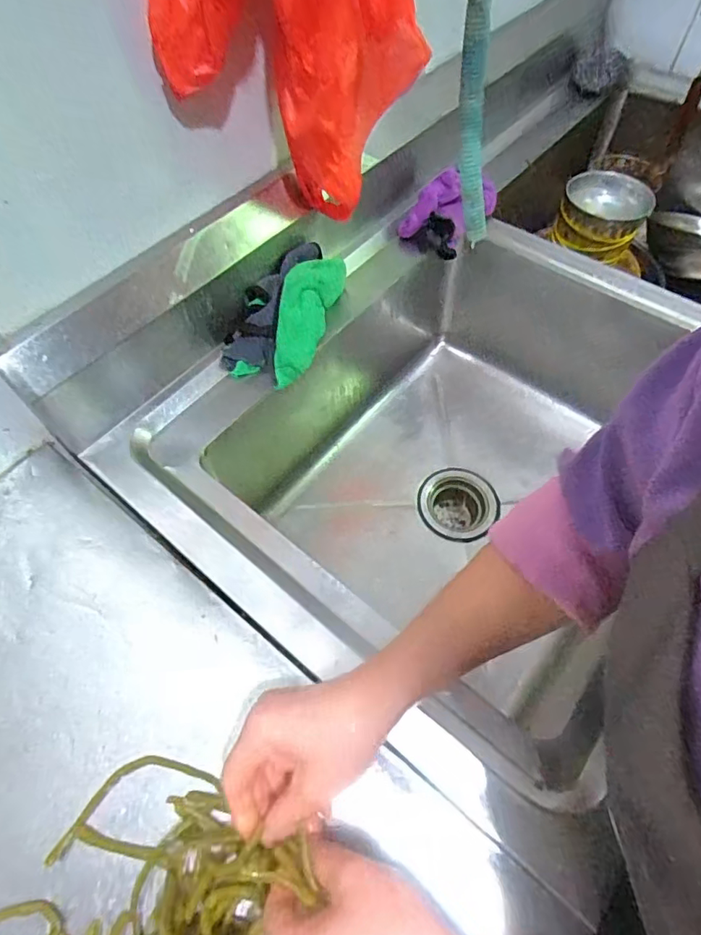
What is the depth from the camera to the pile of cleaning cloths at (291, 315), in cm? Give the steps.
Edge pixels: (314, 242), (255, 375)
Real size across the view ≈ 17.6 cm
Size in pixels = √((314 - 255)² + (375 - 242)²) = 145 px
Focal length ≈ 530 px
Depth = focal length · real size / size in pixels = 530 · 17.6 / 145 = 64.3 cm
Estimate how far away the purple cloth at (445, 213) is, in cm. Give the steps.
Edge pixels: (484, 177), (436, 254)
Real size across the view ≈ 12.5 cm
Size in pixels = √((484 - 436)² + (254 - 177)²) = 91 px
Depth = focal length · real size / size in pixels = 530 · 12.5 / 91 = 72.8 cm
